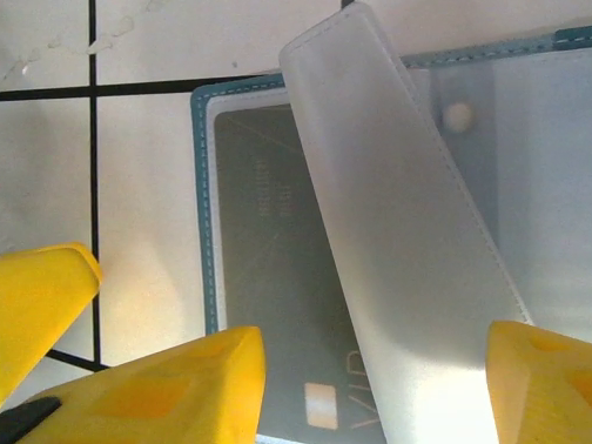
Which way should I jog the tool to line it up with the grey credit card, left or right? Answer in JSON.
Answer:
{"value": "left"}
